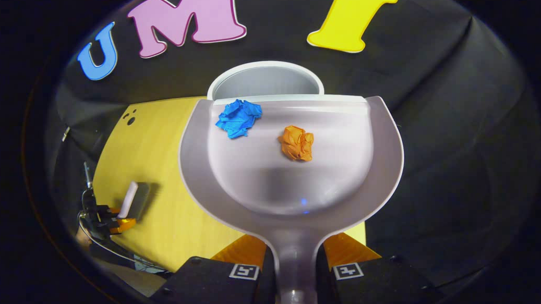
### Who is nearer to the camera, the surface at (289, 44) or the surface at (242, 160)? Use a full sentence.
Of the surface at (289, 44) and the surface at (242, 160), nearest the camera position is the surface at (242, 160).

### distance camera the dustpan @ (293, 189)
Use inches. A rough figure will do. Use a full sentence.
The z-distance from the camera to the dustpan @ (293, 189) is 6 inches.

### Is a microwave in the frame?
No.

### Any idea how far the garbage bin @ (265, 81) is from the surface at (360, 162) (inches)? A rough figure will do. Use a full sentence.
The garbage bin @ (265, 81) and the surface at (360, 162) are 13 inches apart.

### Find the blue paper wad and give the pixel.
(238, 118)

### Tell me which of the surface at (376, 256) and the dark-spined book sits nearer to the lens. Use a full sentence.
This image doesn't seem to have a dark-spined book in it.

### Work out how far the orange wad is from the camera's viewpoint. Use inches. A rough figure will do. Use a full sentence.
Along the camera's viewing axis, the orange wad is 6 inches out.

